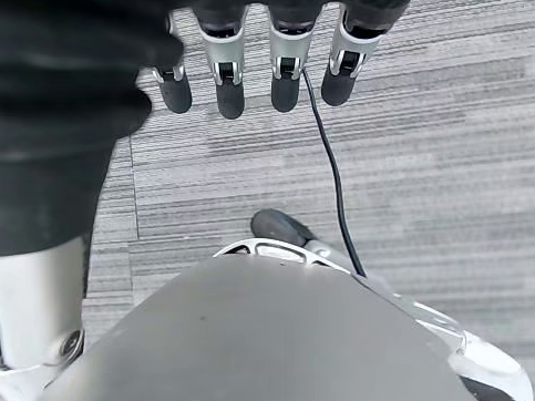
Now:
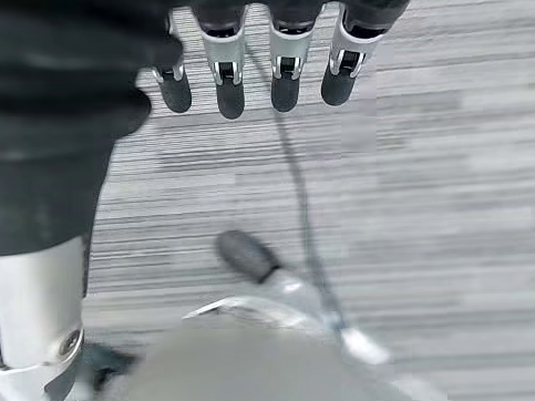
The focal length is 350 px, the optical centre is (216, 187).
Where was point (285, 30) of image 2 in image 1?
on the gripper
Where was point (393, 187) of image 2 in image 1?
[453, 162]
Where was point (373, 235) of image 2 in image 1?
[431, 213]
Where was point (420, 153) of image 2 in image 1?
[483, 125]
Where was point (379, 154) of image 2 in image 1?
[436, 127]
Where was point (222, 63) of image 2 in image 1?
on the gripper
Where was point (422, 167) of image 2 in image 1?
[486, 141]
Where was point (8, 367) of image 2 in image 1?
on the gripper
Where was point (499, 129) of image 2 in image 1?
out of view
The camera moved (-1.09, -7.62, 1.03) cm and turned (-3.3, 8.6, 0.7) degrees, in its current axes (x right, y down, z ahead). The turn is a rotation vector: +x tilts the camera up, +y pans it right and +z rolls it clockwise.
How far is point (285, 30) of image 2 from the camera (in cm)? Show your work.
Match in image 1: it moves with the camera, so can't triangulate
Estimated depth ≈ 14.0 cm
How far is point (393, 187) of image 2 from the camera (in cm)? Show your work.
Match in image 1: (453, 162)
Lens distortion: small
Corrected for the turn = (453, 162) rotated by (3.3, -8.6, -0.7) degrees = (384, 142)
Disparity in y = 142 - 187 = -45 px
Pixels from centre = 142 - 187 = -45 px
Depth = (focal length * move down - pixels from centre * move ahead) / disparity = (350 * (-7.62) - (-45) * 1.03) / (-45) = (-2667 - (-46.35)) / (-45) = -2620.65 / (-45) = 58.2 cm
